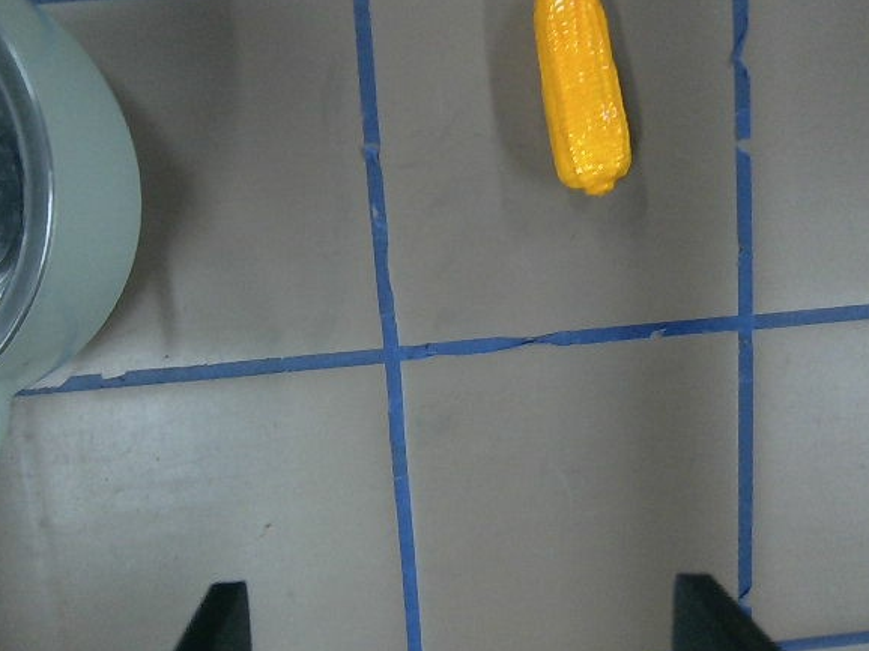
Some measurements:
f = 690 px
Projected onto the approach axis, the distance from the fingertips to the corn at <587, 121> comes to 25.9 cm.
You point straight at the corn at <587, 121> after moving 9.3 cm right and 16.4 cm up.
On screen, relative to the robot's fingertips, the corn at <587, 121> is higher.
